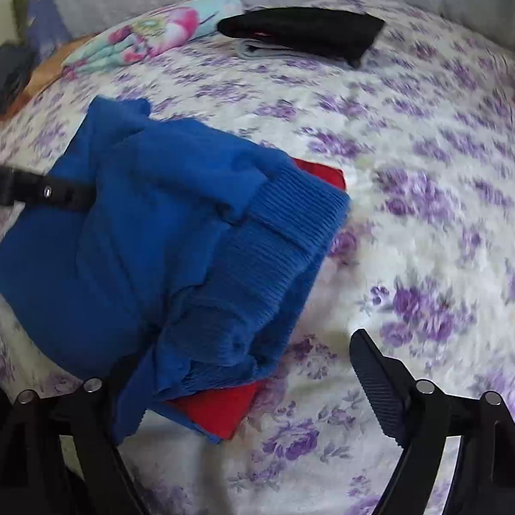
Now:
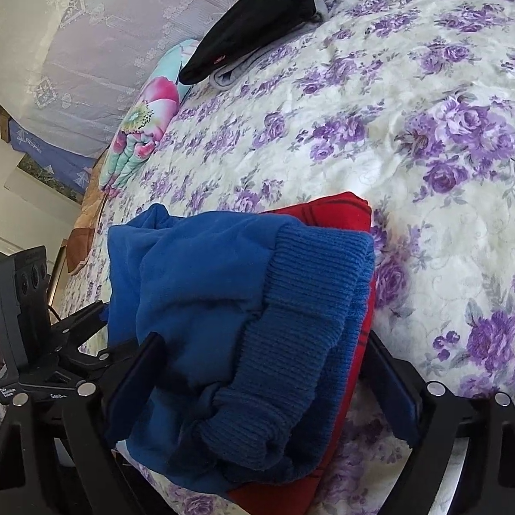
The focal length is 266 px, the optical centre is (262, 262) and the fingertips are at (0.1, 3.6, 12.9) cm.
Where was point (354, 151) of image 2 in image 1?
[342, 162]
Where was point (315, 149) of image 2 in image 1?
[313, 144]
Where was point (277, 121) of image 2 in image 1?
[289, 108]
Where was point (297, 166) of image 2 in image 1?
[294, 145]
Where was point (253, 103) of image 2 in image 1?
[268, 83]
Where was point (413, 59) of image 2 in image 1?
[409, 139]
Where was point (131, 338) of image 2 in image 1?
[82, 199]
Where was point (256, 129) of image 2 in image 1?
[264, 102]
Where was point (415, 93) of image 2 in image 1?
[399, 157]
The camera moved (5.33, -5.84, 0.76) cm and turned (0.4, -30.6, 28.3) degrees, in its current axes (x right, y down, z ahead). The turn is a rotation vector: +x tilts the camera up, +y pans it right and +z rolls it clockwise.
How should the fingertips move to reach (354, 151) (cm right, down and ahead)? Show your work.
In image 1: (342, 162)
Lens distortion: noticeable, but triangulation still works here
Corrected for the turn = (342, 162) rotated by (-0.4, 30.6, -28.3) degrees = (451, 58)
Disparity in x = 451 - 354 = 97 px
Pixels from centre = 451 - 262 = 189 px
Depth = (focal length × move right - pixels from centre × move ahead) / disparity = (266 × 5.33 - 189 × 0.76) / 97 = (1417.78 - 143.64) / 97 = 1274.14 / 97 = 13.1 cm
Right of the camera ≈ 5.1 cm
Down from the camera ≈ -6.2 cm
Offset = (right, down, depth) - fingertips = (5.1, -6.2, 13.1) - (0.1, 3.6, 12.9) = (5.0, -9.8, 0.2) cm
Between the fingers? no
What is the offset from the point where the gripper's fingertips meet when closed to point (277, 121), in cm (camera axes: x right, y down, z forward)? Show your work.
In image 1: (289, 108)
Lens distortion: too large to triangulate
Estimated depth ≈ 21.0 cm
Right of the camera ≈ 1.3 cm
Down from the camera ≈ -12.5 cm
Offset = (right, down, depth) - fingertips = (1.3, -12.5, 21.0) - (0.1, 3.6, 12.9) = (1.2, -16.1, 8.1) cm
Between the fingers? no
